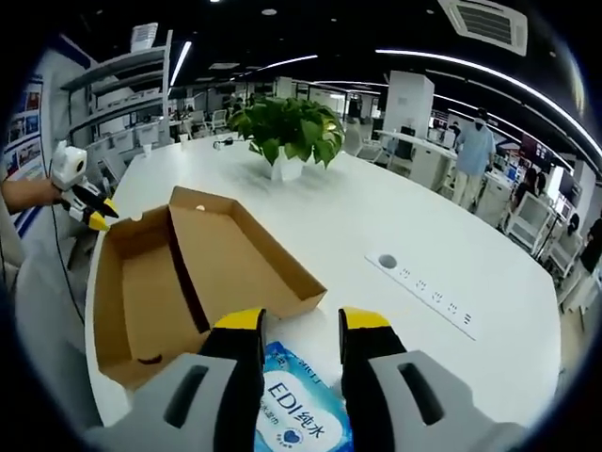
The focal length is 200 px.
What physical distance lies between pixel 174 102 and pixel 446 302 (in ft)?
24.084

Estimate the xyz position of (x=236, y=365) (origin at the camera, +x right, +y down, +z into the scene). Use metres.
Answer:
(-0.023, 0.050, 0.053)

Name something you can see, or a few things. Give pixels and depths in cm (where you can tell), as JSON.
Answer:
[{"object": "blue tissue pack", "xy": [296, 414]}, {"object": "table", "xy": [376, 207], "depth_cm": 55.8}]

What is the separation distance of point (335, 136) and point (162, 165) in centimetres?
86.6

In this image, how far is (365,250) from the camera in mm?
397

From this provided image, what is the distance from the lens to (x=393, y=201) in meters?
0.609

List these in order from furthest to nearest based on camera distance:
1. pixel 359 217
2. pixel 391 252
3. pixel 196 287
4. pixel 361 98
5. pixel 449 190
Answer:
pixel 361 98 → pixel 449 190 → pixel 359 217 → pixel 391 252 → pixel 196 287

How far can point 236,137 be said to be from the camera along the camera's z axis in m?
1.346

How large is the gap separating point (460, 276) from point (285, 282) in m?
0.387

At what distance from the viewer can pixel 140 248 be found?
1.017ft

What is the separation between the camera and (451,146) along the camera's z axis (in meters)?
3.673

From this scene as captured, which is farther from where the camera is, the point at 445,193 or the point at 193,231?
the point at 445,193

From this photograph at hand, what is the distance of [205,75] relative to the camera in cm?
457.1

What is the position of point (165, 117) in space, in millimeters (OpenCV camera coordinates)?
(-1433, -1098, 1488)

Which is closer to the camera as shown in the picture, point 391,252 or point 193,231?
point 193,231

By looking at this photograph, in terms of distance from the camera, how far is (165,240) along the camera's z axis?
34.7cm

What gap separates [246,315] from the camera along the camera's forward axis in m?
0.093

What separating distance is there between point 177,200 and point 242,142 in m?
0.986
